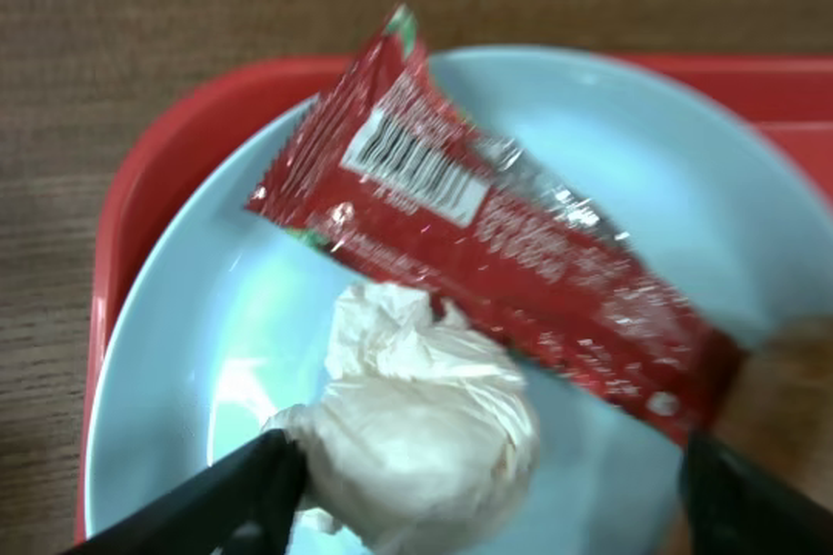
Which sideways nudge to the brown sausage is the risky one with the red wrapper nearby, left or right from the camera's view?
Left.
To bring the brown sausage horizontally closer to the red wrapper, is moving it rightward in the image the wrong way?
Yes.
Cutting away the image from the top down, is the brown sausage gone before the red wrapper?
No.
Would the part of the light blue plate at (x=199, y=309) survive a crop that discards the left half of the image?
No.
